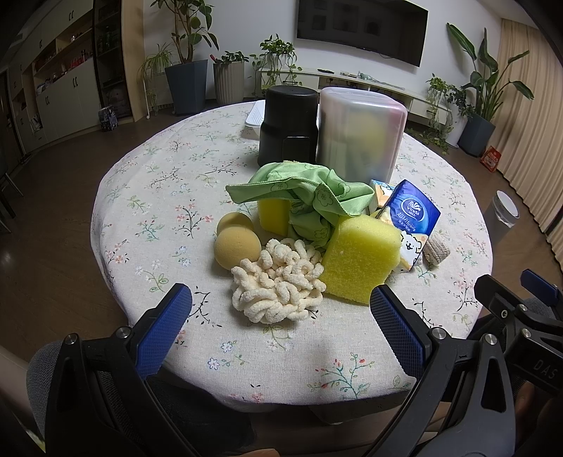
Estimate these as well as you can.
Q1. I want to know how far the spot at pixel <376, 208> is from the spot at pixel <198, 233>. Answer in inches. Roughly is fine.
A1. About 8 in apart.

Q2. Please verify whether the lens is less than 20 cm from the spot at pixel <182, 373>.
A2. yep

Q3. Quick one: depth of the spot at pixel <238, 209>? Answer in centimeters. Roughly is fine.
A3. It's about 24 cm away.

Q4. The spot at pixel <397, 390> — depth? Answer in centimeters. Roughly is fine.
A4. Roughly 11 cm from the viewpoint.

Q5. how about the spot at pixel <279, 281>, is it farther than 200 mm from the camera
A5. nope

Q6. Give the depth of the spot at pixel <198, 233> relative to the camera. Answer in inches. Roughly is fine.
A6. It's about 9 in away.

